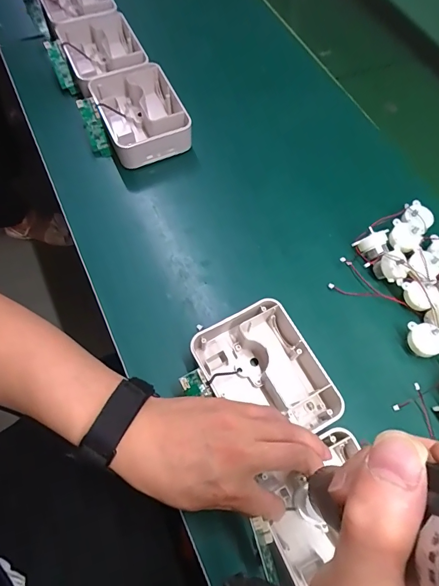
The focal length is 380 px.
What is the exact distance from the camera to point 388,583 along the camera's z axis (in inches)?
4.43

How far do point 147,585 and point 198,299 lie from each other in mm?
309

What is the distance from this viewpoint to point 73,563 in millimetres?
403

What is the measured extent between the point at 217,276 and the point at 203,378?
133 millimetres

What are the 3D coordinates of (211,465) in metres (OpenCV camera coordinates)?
(-0.006, 0.119, 0.263)

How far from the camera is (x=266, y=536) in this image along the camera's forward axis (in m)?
0.29

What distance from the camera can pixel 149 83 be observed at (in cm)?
51.7

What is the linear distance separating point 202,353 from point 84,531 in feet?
0.79

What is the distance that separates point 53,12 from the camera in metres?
0.62

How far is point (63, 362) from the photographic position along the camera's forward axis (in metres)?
0.30

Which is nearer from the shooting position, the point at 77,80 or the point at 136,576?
the point at 136,576

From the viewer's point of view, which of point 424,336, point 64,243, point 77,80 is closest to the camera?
point 424,336

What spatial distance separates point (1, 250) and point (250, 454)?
4.213ft

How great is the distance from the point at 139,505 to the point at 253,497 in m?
0.22

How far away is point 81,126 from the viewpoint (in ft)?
1.64

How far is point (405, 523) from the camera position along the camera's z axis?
0.370ft

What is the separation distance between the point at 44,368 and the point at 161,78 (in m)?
0.42

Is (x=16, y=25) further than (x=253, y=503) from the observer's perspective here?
Yes

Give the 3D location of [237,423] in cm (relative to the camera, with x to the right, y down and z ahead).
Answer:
(1.3, 9.8, 28.6)

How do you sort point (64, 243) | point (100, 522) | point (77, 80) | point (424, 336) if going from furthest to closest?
1. point (64, 243)
2. point (77, 80)
3. point (100, 522)
4. point (424, 336)

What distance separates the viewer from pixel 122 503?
43.2 centimetres

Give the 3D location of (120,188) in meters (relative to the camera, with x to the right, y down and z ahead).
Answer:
(-0.122, -0.129, 0.472)
